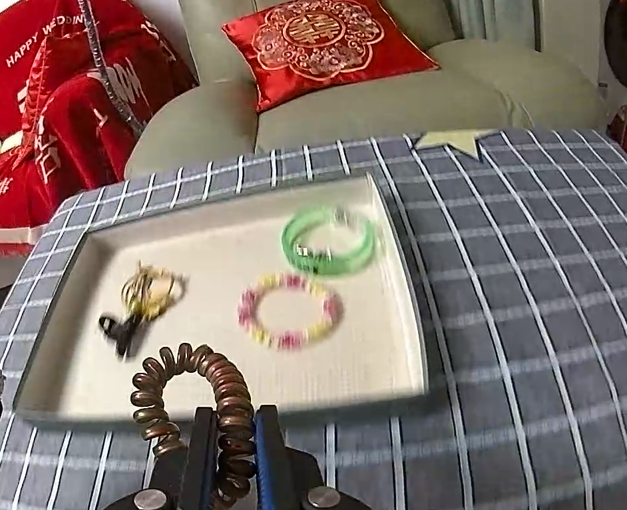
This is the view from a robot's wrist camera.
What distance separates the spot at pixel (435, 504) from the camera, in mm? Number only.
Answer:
188
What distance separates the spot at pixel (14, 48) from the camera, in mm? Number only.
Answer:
1112
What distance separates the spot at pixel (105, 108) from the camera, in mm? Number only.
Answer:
811
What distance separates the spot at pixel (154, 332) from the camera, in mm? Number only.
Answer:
303
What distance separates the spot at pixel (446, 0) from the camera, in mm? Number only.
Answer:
1084
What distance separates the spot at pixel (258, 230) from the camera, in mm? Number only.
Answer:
373
